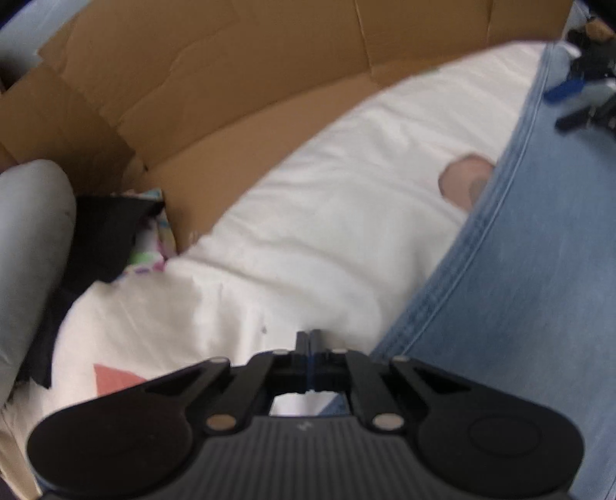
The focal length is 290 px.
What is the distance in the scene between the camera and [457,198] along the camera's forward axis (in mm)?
162

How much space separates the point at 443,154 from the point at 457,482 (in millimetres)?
200

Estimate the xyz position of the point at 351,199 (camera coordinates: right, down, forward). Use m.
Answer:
(0.030, -0.046, 0.179)

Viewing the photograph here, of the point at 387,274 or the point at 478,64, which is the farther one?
the point at 478,64

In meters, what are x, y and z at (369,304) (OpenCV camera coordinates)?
(0.034, 0.018, 0.152)

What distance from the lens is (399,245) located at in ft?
0.527

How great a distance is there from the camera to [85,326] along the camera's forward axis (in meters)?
0.138

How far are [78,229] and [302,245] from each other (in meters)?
0.200

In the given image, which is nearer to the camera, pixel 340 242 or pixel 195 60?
pixel 340 242

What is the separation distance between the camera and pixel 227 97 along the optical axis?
0.269 m

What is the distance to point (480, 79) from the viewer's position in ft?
0.680

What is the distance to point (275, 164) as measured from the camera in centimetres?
25.1

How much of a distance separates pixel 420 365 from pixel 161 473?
3.12 inches

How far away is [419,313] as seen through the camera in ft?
0.425

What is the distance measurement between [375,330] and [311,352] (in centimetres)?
5.1

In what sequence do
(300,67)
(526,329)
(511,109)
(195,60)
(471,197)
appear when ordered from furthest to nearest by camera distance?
(300,67) > (195,60) > (511,109) > (471,197) > (526,329)

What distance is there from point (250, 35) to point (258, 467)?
0.324 metres

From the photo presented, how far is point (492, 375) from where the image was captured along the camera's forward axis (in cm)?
11.8

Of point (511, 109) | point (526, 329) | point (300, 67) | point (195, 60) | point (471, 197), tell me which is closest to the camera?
point (526, 329)

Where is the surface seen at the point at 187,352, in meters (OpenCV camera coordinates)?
(-0.069, 0.048, 0.157)

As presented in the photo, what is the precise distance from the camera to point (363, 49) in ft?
0.841

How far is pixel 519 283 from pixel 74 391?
26.9 cm
